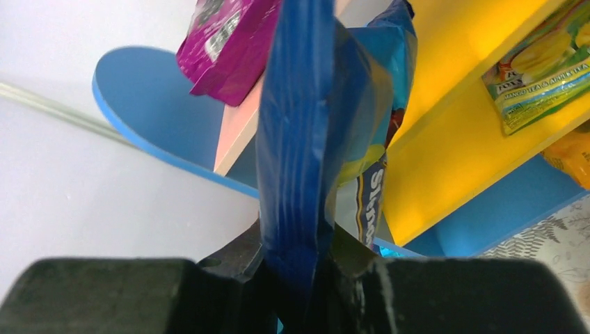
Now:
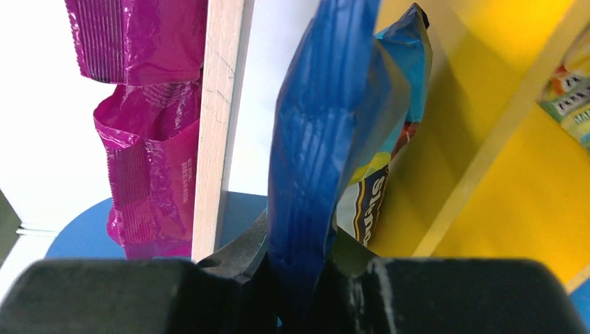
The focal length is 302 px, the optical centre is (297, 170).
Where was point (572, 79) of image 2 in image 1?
[511, 73]
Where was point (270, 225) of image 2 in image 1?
on the gripper
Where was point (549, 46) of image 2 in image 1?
[520, 28]
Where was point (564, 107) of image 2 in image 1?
[501, 89]
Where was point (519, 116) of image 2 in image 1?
[490, 64]
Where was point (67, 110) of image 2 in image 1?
out of view
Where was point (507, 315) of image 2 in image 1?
on the gripper
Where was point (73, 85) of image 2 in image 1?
out of view
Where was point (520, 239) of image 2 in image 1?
[444, 171]
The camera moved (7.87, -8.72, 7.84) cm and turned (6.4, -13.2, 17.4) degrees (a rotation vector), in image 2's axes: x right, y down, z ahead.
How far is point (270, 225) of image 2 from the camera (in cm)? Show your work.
Same point in image 1: it moves with the camera, so can't triangulate
Depth ≈ 8.0 cm
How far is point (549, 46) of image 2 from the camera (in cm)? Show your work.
Same point in image 1: (520, 28)
Lens distortion: small
Corrected for the turn = (520, 28) rotated by (-6.4, 13.2, -17.4) degrees = (569, -35)
Disparity in y = -35 - 46 = -81 px
Pixels from centre = -35 - 170 = -205 px
Depth = (focal length × move down - pixels from centre × move ahead) / disparity = (302 × (-8.72) - (-205) × 7.84) / (-81) = (-2633.44 - (-1607.2)) / (-81) = -1026.24 / (-81) = 12.7 cm
